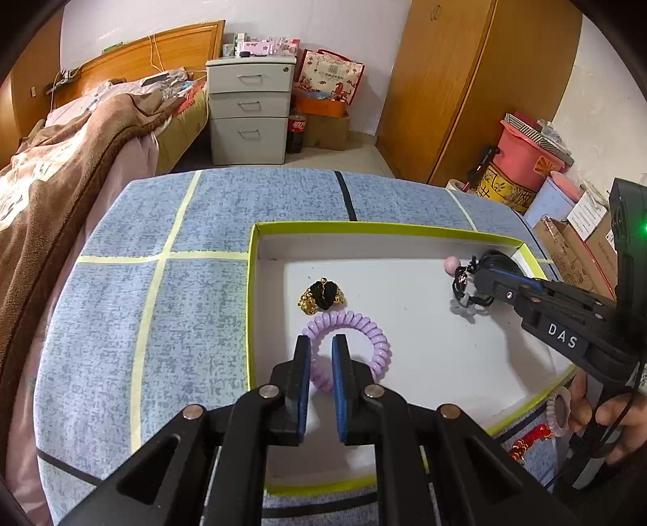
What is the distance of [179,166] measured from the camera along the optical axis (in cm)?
108.4

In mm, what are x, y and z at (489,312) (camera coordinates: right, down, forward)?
(146, 30, 178)

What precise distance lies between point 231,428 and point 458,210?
0.31 metres

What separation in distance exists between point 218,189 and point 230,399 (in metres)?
0.19

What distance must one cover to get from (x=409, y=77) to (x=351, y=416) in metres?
1.48

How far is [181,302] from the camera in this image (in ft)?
0.48

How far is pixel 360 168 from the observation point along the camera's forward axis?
1.31 m

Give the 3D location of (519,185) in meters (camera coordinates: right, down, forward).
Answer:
(0.809, -0.377, 0.713)

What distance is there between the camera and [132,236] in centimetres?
16.9

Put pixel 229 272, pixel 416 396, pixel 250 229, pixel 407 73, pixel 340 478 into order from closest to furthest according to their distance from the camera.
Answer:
pixel 340 478 → pixel 416 396 → pixel 229 272 → pixel 250 229 → pixel 407 73

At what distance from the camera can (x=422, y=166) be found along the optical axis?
0.97 m

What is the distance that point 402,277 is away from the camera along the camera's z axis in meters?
0.18

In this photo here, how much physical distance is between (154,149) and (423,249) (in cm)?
76.1

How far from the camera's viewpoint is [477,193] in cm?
90.2

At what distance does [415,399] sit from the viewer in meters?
0.13

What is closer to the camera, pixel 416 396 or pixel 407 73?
pixel 416 396

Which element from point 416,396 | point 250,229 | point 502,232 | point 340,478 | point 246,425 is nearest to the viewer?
point 246,425

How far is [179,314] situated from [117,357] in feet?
0.18

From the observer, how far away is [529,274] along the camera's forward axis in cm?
19.9

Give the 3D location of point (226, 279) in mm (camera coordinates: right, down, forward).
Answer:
(-64, 1, 162)

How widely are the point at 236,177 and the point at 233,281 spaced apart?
13.2cm

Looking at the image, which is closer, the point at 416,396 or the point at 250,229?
the point at 416,396
